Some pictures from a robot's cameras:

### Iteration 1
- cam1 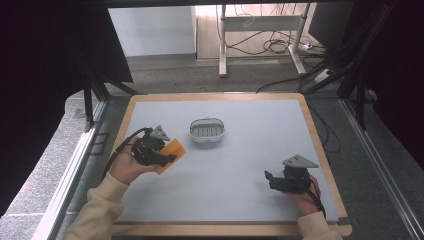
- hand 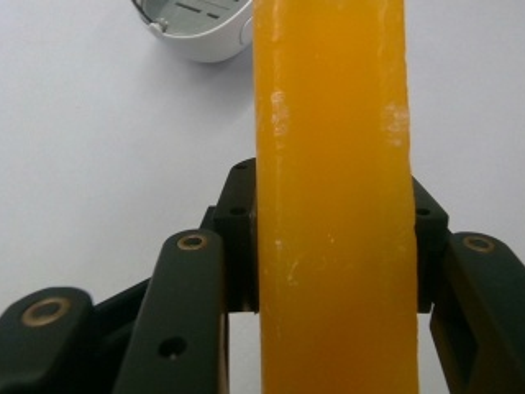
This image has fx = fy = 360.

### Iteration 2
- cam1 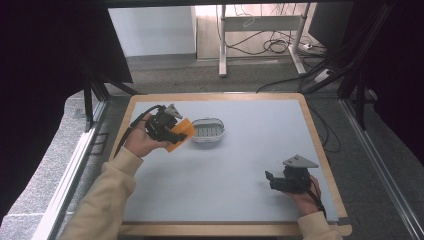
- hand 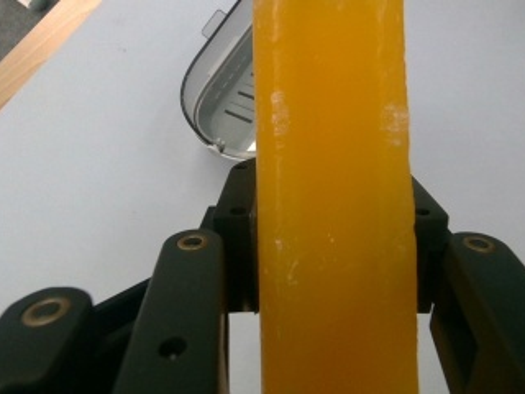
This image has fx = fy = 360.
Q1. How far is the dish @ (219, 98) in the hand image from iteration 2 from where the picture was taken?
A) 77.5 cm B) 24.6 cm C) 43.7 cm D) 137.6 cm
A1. B

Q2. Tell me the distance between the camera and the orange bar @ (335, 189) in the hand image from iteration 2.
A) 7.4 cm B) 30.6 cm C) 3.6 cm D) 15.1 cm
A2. A

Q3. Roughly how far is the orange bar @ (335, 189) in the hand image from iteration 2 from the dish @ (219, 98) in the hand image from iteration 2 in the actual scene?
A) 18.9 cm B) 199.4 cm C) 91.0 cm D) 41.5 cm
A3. A

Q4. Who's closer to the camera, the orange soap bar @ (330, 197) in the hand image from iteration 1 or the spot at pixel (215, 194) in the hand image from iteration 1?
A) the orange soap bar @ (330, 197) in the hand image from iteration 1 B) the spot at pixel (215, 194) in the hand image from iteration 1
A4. A

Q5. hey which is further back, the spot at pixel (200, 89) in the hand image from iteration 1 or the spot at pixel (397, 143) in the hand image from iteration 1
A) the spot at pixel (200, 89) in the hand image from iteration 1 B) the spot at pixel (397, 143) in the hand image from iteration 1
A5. A

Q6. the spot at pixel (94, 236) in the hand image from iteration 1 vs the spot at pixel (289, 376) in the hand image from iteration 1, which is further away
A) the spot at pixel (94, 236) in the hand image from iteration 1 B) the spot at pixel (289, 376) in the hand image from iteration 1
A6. A

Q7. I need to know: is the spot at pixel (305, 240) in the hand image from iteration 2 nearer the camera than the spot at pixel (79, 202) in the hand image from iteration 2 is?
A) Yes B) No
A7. A

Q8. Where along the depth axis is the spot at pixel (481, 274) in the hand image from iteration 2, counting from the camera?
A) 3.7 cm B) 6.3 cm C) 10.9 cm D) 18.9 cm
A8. B

